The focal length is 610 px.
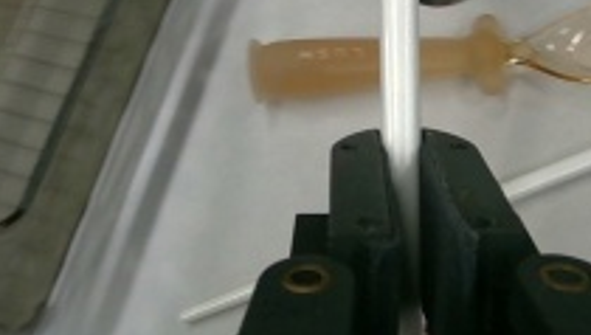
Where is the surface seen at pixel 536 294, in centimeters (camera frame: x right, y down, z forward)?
(2.5, 1.3, 6.3)

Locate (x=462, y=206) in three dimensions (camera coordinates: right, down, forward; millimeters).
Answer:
(21, 5, 76)

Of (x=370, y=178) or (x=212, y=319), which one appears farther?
(x=212, y=319)

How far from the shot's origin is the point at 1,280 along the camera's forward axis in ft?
0.588

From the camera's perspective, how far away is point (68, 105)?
0.184 meters

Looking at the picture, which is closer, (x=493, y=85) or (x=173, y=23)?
(x=493, y=85)

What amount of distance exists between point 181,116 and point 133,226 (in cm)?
3.9

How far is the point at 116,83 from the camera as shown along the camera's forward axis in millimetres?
204

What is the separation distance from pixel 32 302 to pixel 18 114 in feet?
0.207

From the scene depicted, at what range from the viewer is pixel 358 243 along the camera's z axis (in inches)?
2.95

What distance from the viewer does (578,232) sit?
0.172 m

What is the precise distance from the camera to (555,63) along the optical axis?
17.9 centimetres

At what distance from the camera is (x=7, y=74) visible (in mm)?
159

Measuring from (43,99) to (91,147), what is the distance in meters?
0.030

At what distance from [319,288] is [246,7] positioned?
0.166 metres

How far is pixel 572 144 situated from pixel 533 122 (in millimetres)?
13

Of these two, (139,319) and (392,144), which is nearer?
(392,144)

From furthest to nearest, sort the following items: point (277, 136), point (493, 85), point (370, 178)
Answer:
point (277, 136) → point (493, 85) → point (370, 178)

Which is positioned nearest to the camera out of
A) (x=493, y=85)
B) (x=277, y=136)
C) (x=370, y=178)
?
(x=370, y=178)

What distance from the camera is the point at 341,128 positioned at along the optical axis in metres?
0.197

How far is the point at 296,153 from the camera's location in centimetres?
19.9

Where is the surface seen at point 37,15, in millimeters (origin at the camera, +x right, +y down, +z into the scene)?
(-67, -40, 163)

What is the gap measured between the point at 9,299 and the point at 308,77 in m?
0.109
